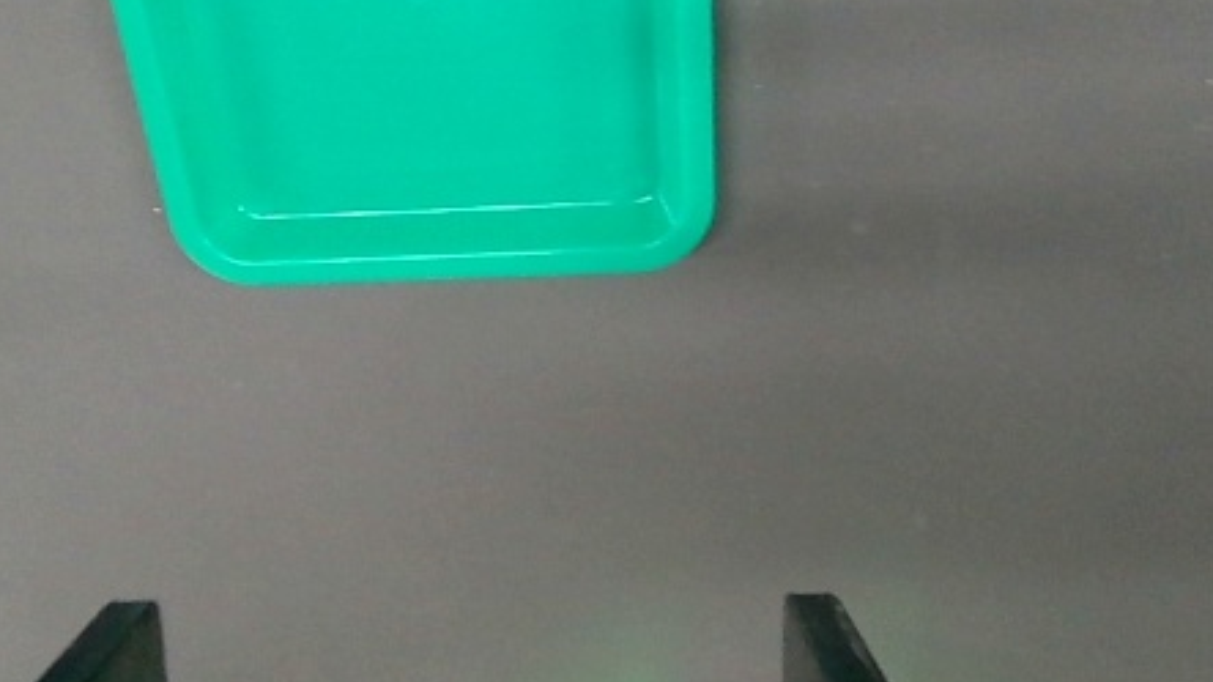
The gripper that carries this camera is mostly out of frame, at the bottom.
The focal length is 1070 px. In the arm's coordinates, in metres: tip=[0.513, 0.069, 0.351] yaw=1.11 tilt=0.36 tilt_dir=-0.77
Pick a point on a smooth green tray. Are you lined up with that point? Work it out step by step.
Smooth green tray: pixel (368, 97)
Going straight down, the gripper lands at: (609, 75)
Gap right in the image ≈ -0.116 m
Gap up in the image ≈ -0.011 m
Image right, in the arm's axes = (cos(yaw), sin(yaw)) = (cos(1.11), sin(1.11)) = (0.445, 0.896)
Image up, in the arm's axes = (-sin(yaw), cos(yaw)) = (-0.896, 0.445)
Move = gap right · image right + gap up · image up = -0.116 · (0.445, 0.896) + (-0.011) · (-0.896, 0.445) = (-0.042, -0.109) m
New position = tip + move = (0.513, 0.069) + (-0.042, -0.109) = (0.471, -0.040) m
Distance to move = √((-0.042)² + (-0.109)²) = 0.117 m
Lined up (within 0.02 m)? 0.117 ≥ 0.02, so no
